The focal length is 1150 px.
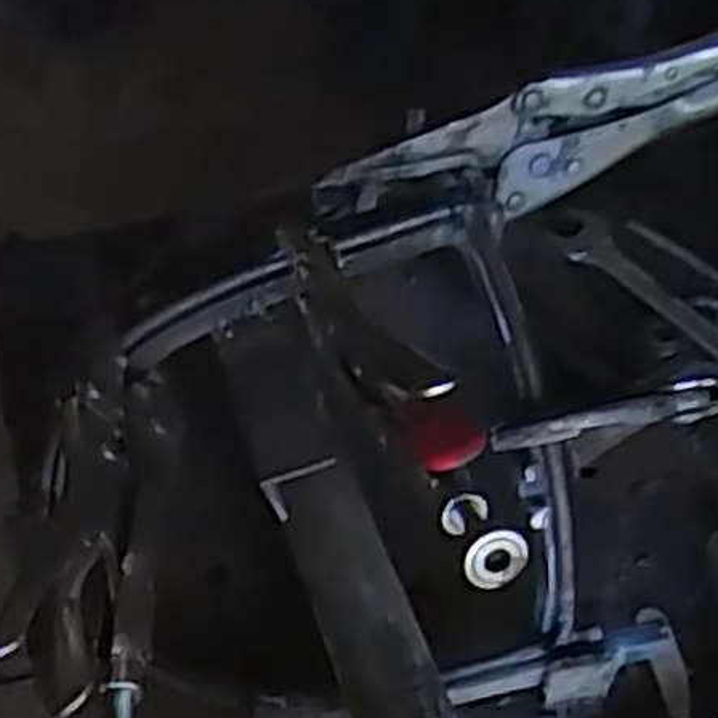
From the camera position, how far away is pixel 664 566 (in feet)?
1.48

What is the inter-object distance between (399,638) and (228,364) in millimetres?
112

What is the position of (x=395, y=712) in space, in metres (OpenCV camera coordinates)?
(0.011, 0.111, 0.357)

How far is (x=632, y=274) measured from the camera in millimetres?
595

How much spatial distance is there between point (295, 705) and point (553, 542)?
0.11 m

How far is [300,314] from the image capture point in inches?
16.06

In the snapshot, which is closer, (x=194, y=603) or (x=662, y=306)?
(x=194, y=603)

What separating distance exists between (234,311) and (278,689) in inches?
5.26

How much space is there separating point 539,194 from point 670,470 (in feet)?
0.44

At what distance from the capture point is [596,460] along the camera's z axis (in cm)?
48.3

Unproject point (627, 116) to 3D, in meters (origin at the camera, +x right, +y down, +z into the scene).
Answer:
(0.100, -0.090, 0.430)

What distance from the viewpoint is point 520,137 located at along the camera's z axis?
426mm

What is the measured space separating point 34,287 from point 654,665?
0.35 metres

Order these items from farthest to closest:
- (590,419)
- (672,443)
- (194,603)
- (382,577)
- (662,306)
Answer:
1. (662,306)
2. (672,443)
3. (194,603)
4. (382,577)
5. (590,419)

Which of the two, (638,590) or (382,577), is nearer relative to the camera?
(382,577)

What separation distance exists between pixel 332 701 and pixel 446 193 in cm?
18.5

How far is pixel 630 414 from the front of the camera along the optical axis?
0.35m

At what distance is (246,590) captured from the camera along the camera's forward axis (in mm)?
444

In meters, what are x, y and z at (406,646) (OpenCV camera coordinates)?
(0.016, 0.095, 0.374)

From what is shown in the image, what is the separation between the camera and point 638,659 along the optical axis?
0.40 meters

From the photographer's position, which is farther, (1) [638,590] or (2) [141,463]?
(1) [638,590]

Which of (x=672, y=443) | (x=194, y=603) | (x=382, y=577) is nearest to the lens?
(x=382, y=577)

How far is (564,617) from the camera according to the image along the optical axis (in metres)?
0.39
